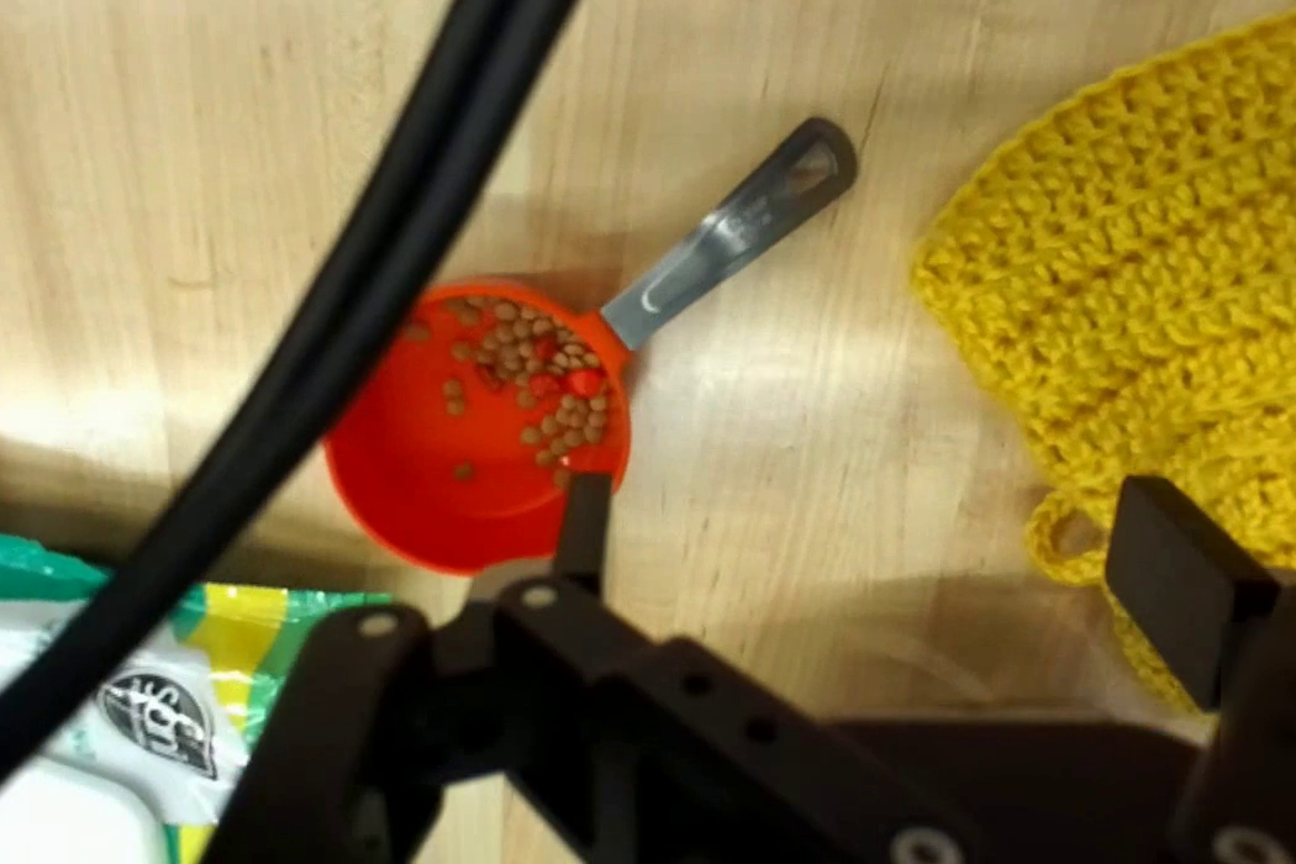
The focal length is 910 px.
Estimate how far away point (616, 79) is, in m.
0.23
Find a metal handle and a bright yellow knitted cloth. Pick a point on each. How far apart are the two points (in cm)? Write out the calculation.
Metal handle: pixel (802, 177), depth ≈ 22.9 cm
Bright yellow knitted cloth: pixel (1202, 261), depth ≈ 19.8 cm
Gap across the image ≈ 8.8 cm
Depth gap = 22.9 - 19.8 = 3.1 cm
Straight-line distance = √(gap across the image² + depth gap²) = √(8.8² + 3.1²) = 9.3 cm
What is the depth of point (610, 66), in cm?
22.4
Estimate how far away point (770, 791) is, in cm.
7.6
